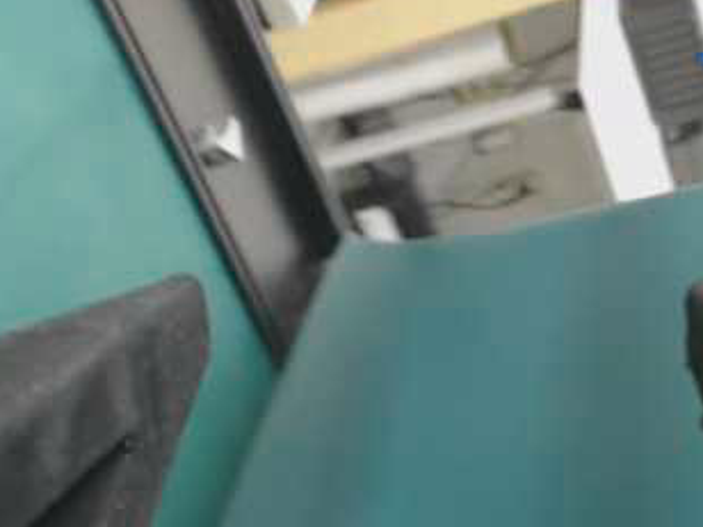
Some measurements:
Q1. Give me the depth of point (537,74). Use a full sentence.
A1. Measured from the camera, point (537,74) is 87.4 in away.

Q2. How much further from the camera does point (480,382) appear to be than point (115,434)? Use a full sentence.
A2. Subtracting the depth of point (115,434) from that of point (480,382) gives 26.4 in.

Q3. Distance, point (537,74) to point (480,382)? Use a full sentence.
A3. A straight line from point (537,74) to point (480,382) would be 58.1 in long.

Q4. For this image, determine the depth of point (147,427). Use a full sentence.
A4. Looking through the camera, point (147,427) is about 5.5 in away.

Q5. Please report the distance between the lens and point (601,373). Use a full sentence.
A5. The range from the camera to point (601,373) is 30.4 in.

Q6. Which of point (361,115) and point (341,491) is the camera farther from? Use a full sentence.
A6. Between point (361,115) and point (341,491), the object deeper in the scene is point (361,115).

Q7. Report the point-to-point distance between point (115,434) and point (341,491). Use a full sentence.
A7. Measured in 3D, the distance from point (115,434) to point (341,491) is 25.1 in.

